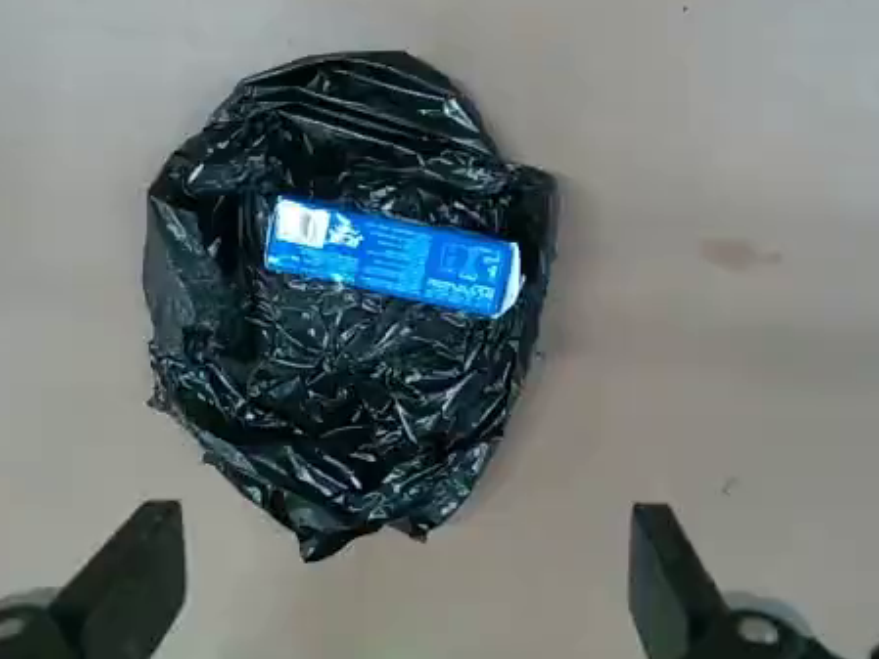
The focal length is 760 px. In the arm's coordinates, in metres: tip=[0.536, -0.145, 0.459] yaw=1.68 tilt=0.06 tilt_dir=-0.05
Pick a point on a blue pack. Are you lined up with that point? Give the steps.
Blue pack: at (455, 268)
Where the gripper would land: (455, 235)
Gap right in the picture: about 0.000 m
Gap up in the picture: about -0.025 m
Picture right, in the arm's axes = (cos(yaw), sin(yaw)) = (cos(1.68), sin(1.68)) = (-0.109, 0.994)
Picture up, in the arm's axes = (-sin(yaw), cos(yaw)) = (-0.994, -0.109)
Move = gap right * picture right + gap up * picture up = 0.000 * (-0.109, 0.994) + (-0.025) * (-0.994, -0.109) = (0.025, 0.003) m
Target = tip + move = (0.536, -0.145) + (0.025, 0.003) = (0.561, -0.142) m
Distance to move = sqrt(0.025^2 + 0.003^2) = 0.025 m
Lined up (within 0.02 m)? 0.025 >= 0.02, so no
